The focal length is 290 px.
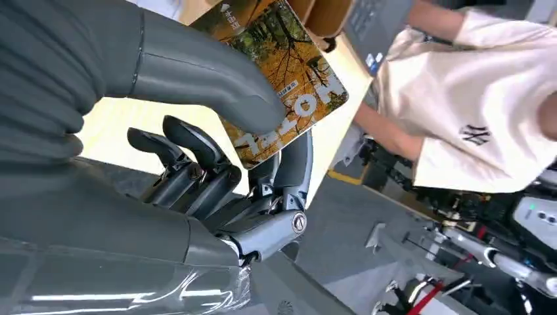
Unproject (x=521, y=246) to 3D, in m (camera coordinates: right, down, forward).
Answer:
(1.410, 0.507, 1.637)

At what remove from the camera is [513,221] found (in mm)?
1607

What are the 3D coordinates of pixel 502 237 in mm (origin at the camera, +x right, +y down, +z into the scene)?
(1352, 472, 1704)

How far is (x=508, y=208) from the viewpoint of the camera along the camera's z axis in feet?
5.457

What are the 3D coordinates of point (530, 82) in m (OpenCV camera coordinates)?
(0.609, -0.187, 0.682)

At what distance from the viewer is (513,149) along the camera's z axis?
0.721m

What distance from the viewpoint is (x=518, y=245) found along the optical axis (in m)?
1.643

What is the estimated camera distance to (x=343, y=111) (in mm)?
588

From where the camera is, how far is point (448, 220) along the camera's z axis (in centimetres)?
197.3

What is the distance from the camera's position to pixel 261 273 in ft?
4.929

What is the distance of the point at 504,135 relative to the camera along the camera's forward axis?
721 mm

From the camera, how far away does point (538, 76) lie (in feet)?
2.206
